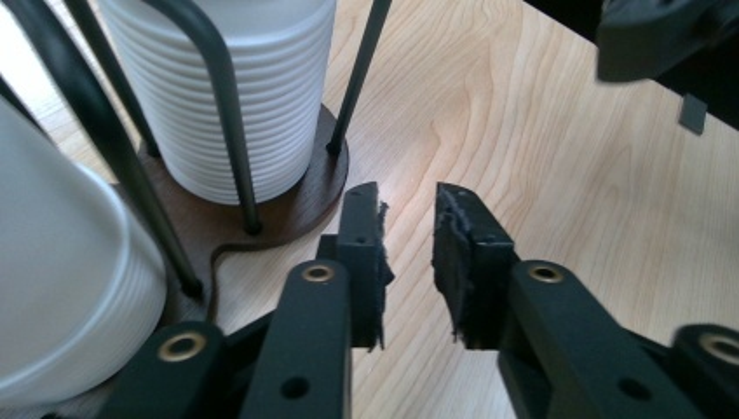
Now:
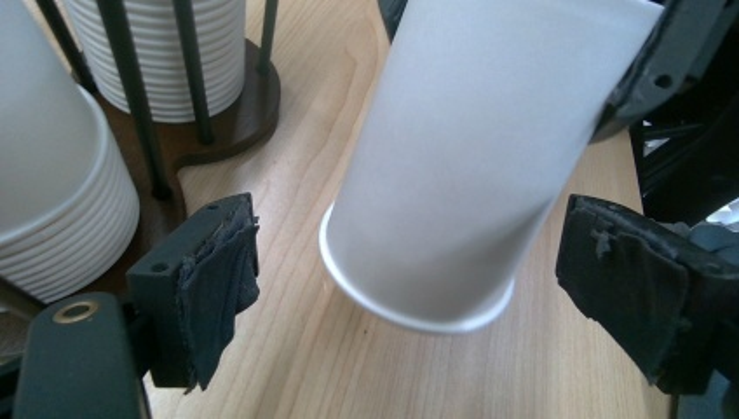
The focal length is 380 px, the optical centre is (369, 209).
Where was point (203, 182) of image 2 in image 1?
[240, 271]
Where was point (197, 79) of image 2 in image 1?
[247, 187]
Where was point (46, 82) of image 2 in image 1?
[51, 245]
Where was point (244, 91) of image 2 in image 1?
[308, 171]
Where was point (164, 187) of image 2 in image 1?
[194, 287]
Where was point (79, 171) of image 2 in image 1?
[83, 315]
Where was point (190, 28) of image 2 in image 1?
[241, 150]
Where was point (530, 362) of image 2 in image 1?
out of view
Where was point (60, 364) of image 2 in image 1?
on the gripper
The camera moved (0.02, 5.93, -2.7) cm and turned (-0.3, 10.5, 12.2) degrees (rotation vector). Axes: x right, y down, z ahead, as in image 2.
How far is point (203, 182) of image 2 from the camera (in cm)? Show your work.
Same point in image 1: (240, 271)
Lens distortion: small
Without the rotation = (240, 271) rotated by (0.3, -10.5, -12.2) degrees = (175, 310)
Parallax in y = 310 - 182 = 128 px
Pixels from centre = 310 - 209 = 101 px
Depth = (focal length * move down - pixels from centre * move ahead) / parallax = (380 * 5.93 - 101 * (-2.7)) / 128 = (2253.4 - (-272.7)) / 128 = 2526.1 / 128 = 19.7 cm
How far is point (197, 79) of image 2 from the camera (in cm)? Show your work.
Same point in image 1: (247, 187)
Lens distortion: small
Without the rotation = (247, 187) rotated by (0.3, -10.5, -12.2) degrees = (163, 219)
Parallax in y = 219 - 79 = 140 px
Pixels from centre = 219 - 209 = 10 px
Depth = (focal length * move down - pixels from centre * move ahead) / parallax = (380 * 5.93 - 10 * (-2.7)) / 140 = (2253.4 - (-27)) / 140 = 2280.4 / 140 = 16.3 cm
